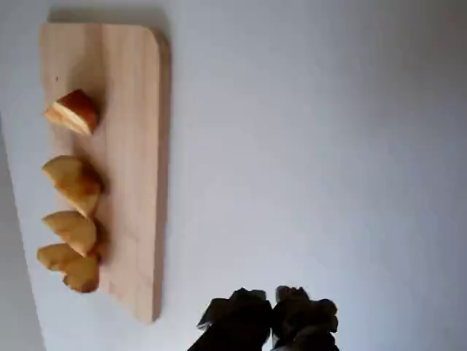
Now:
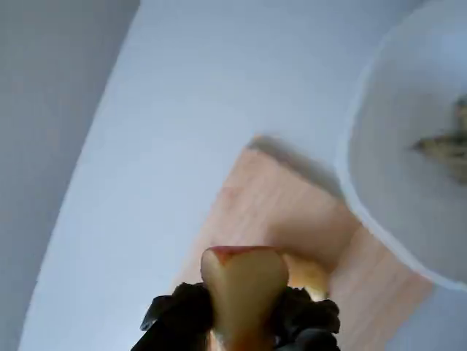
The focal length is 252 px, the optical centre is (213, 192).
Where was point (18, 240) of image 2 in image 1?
out of view
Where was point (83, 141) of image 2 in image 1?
out of view
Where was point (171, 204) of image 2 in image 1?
[23, 148]
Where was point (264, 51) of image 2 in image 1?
out of view
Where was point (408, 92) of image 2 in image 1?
out of view
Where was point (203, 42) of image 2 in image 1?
out of view
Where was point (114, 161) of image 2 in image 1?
out of view
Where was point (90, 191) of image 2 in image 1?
out of view
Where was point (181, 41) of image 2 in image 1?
out of view
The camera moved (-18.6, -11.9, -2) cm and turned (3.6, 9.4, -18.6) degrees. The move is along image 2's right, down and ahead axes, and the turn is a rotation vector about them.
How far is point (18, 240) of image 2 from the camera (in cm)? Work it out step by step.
Same point in image 1: out of view, so can't triangulate
Depth: about 36.2 cm
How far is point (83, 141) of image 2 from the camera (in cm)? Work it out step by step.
Same point in image 1: out of view, so can't triangulate
Depth: about 34.7 cm
